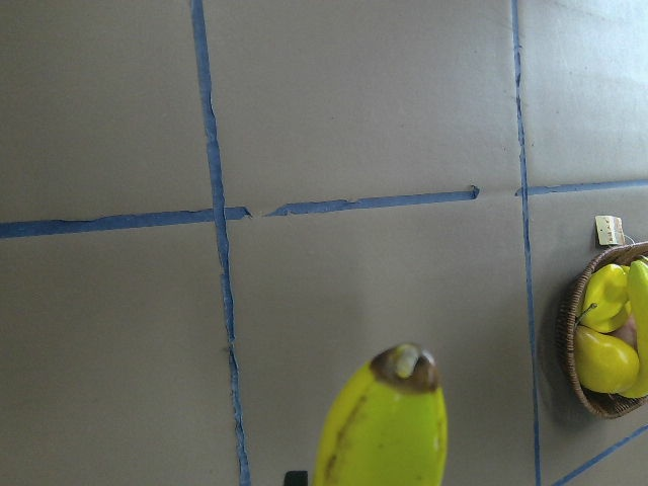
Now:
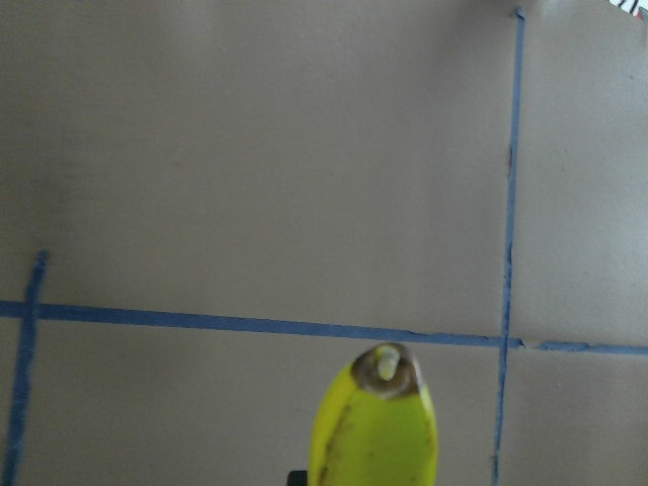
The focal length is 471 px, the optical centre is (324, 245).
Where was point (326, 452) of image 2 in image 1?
moved
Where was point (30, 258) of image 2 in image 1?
out of view
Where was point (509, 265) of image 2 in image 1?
[210, 119]
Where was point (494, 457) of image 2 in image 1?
[230, 347]
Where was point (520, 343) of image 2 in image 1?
[245, 212]
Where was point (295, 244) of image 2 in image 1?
out of view
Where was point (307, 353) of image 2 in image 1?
out of view
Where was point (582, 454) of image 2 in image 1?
[357, 323]
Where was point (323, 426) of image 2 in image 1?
moved
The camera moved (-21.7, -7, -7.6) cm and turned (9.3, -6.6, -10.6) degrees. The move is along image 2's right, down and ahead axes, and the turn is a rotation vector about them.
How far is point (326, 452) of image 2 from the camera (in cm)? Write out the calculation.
Same point in image 1: it moved, so can't triangulate
Depth ≈ 14.0 cm
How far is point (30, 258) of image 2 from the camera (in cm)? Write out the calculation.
Same point in image 1: out of view, so can't triangulate
Depth ≈ 29.6 cm
